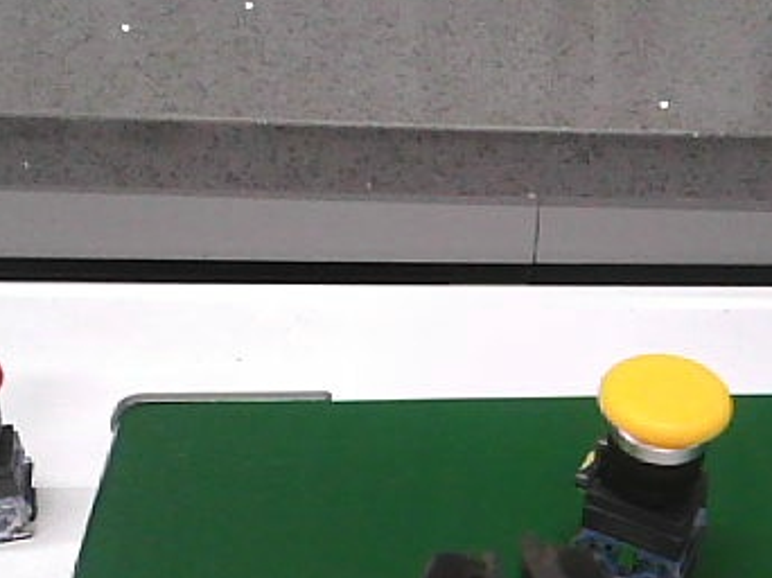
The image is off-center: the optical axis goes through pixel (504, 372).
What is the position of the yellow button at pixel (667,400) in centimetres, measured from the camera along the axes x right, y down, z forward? [4.6, 0.8, 31.7]
